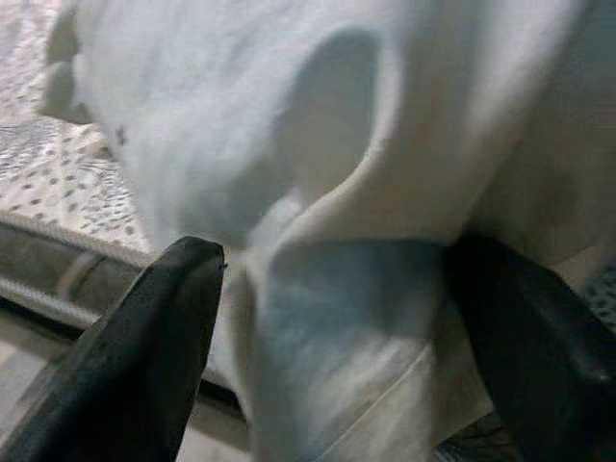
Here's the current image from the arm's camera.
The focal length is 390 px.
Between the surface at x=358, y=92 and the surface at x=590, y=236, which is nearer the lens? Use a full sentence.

Of the surface at x=590, y=236 and the surface at x=358, y=92, the shallower in depth is the surface at x=358, y=92.

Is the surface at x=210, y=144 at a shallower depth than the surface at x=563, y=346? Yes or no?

no

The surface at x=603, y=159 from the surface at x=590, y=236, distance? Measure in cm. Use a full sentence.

The distance from the surface at x=603, y=159 to the surface at x=590, y=236 is 1.9 centimetres.

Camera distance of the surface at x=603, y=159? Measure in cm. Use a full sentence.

Judging by eye, the surface at x=603, y=159 is 7.9 centimetres from the camera.

